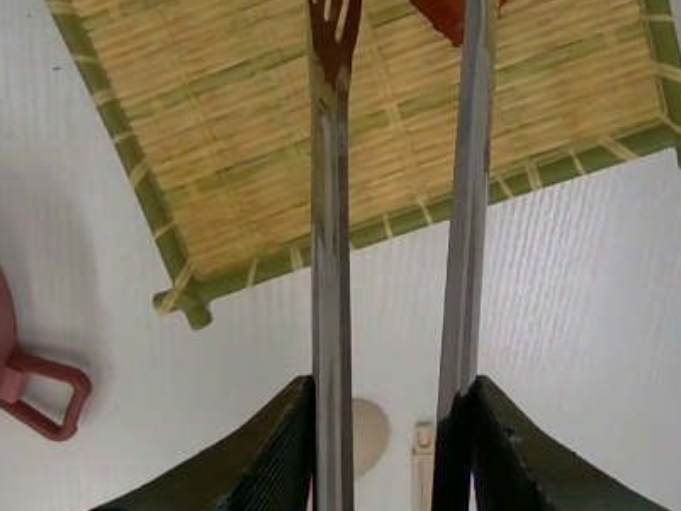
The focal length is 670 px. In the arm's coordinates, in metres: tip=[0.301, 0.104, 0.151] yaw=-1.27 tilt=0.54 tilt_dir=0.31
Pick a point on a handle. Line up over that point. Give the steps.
Handle: pixel (26, 365)
Going straight down, the gripper lands at: (394, 243)
Error right in the picture ≈ -0.163 m
Error up in the picture ≈ -0.058 m
Picture right, in the arm's axes = (cos(yaw), sin(yaw)) = (cos(-1.27), sin(-1.27)) = (0.296, -0.955)
Picture up, in the arm's axes = (-sin(yaw), cos(yaw)) = (0.955, 0.296)
Move = error right · picture right + error up · picture up = -0.163 · (0.296, -0.955) + (-0.058) · (0.955, 0.296) = (-0.104, 0.138) m
Goal = tip + move = (0.301, 0.104) + (-0.104, 0.138) = (0.197, 0.242) m
Length of the move = √((-0.104)² + 0.138²) = 0.173 m
Lined up before the move (within 0.02 m)? 0.173 ≥ 0.02, so no
